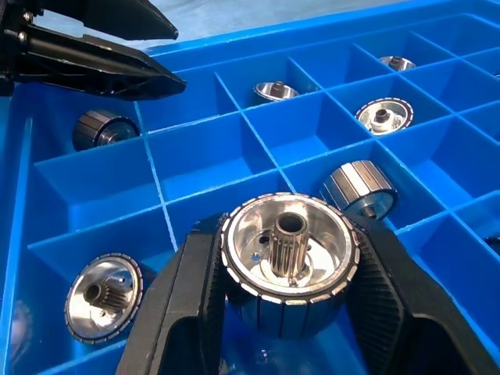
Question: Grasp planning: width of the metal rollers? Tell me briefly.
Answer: Looks like 0.031 m.

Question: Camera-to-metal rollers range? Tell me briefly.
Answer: Roughly 0.078 m.

